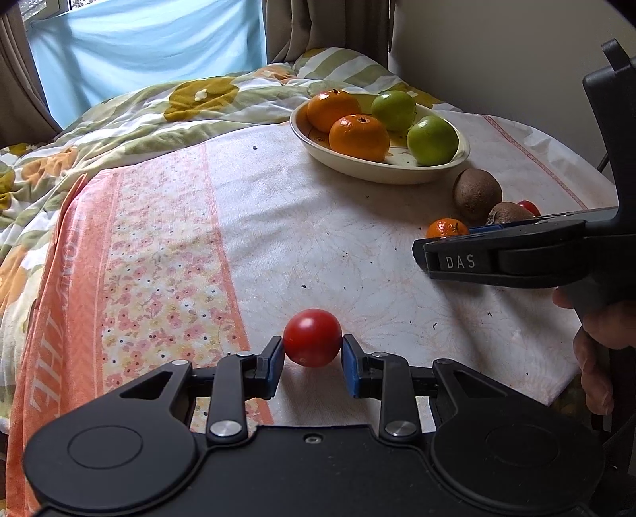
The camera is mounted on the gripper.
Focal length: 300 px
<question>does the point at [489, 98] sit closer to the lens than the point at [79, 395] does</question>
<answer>nope</answer>
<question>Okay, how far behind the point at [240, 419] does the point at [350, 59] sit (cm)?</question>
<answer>About 86.4 cm.</answer>
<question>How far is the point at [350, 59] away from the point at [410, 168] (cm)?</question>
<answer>They're about 103.2 cm apart.</answer>
